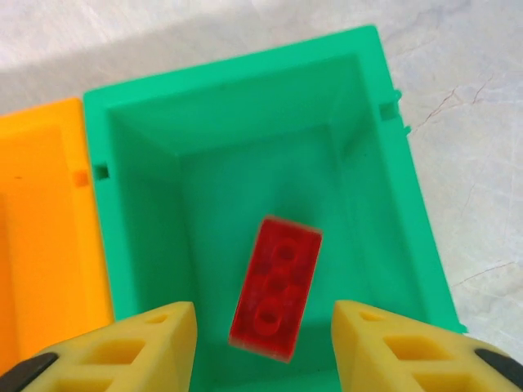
How about the red two-stud-wide brick @ <275, 288>, does it exceed 1 cm across? Yes
Figure out the length of the red two-stud-wide brick @ <275, 288>. Approximately 6.0 cm
need distance the red two-stud-wide brick @ <275, 288> to the green bin @ <147, 212> Approximately 6.6 cm
What's the depth to the red two-stud-wide brick @ <275, 288>? Approximately 14.1 cm
From where this photo was taken, how far away is the green bin @ <147, 212>? Approximately 14.4 cm
